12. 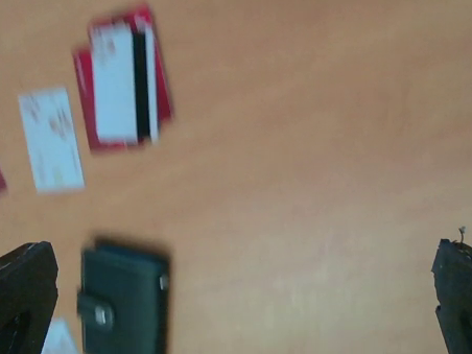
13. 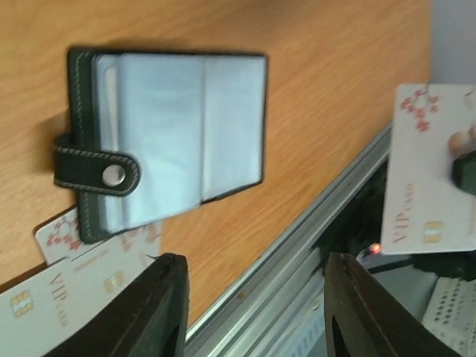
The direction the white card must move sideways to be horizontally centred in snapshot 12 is right.
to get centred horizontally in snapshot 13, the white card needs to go left.
